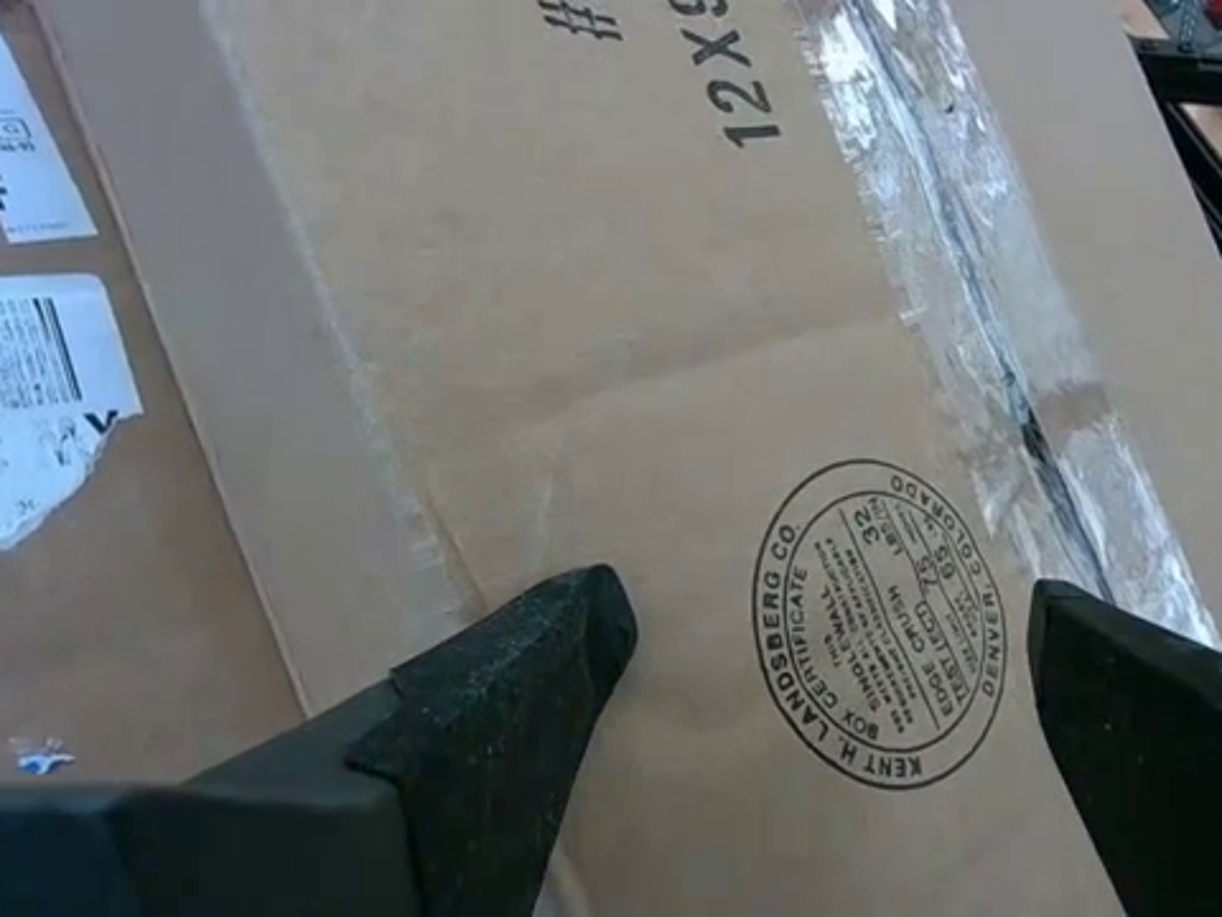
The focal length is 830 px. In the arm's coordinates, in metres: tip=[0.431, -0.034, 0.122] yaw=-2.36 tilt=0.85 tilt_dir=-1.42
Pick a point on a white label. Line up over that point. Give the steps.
White label: pixel (29, 403)
Spot straight below the gripper: (751, 620)
Error right in the picture: about -0.102 m
Error up in the picture: about 0.045 m
Picture right, in the arm's axes = (cos(yaw), sin(yaw)) = (cos(-2.36), sin(-2.36)) = (-0.710, -0.704)
Picture up, in the arm's axes = (-sin(yaw), cos(yaw)) = (0.704, -0.710)
Move = error right * picture right + error up * picture up = -0.102 * (-0.710, -0.704) + 0.045 * (0.704, -0.710) = (0.104, 0.040) m
New position = tip + move = (0.431, -0.034) + (0.104, 0.040) = (0.535, 0.006) m
Distance to move = sqrt(0.104^2 + 0.040^2) = 0.111 m
Lined up already (within 0.02 m)? 0.111 >= 0.02, so no
